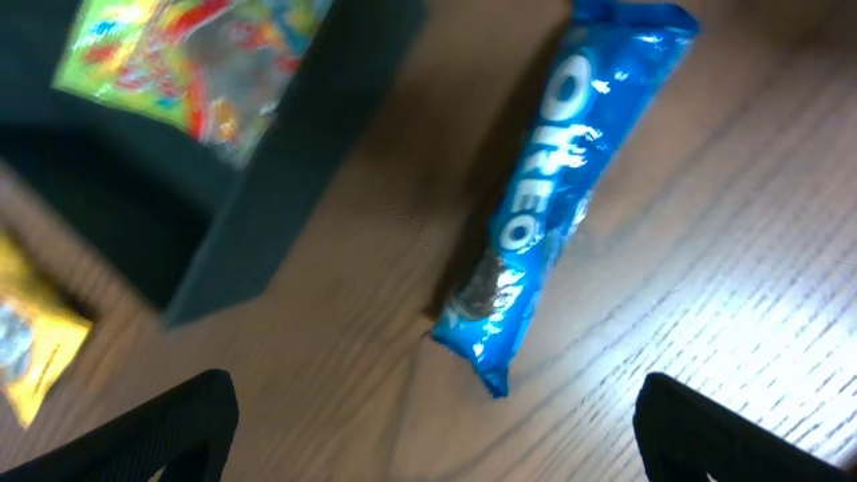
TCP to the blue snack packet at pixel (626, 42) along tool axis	4.5 in
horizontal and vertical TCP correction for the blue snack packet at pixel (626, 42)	3.0 in right; 2.7 in up
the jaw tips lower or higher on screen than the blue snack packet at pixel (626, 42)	lower
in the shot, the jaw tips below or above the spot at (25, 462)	above
